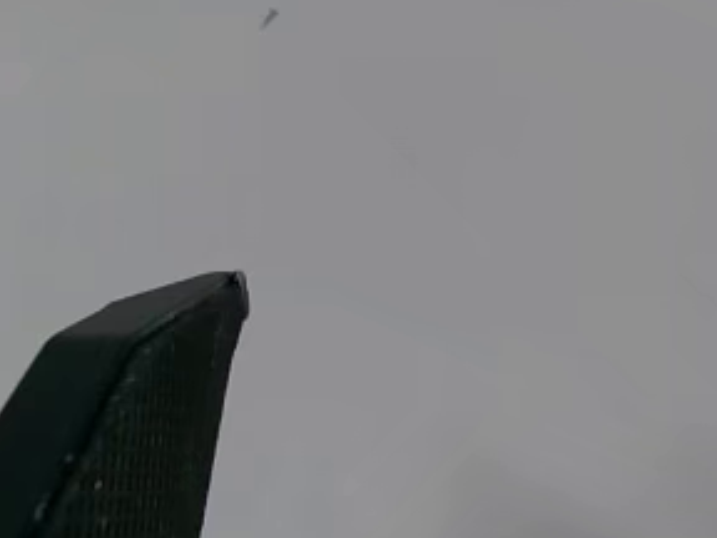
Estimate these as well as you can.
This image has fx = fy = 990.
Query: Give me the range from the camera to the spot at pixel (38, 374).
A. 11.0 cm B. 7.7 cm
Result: B.
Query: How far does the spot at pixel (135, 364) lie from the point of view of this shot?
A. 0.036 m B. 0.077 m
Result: B.
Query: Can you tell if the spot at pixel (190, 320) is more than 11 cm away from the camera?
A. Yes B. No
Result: B.
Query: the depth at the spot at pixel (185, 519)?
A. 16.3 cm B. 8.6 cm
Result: B.
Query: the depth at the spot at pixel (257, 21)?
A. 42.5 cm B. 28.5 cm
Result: B.
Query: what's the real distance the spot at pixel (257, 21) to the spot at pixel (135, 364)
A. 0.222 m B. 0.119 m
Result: A.
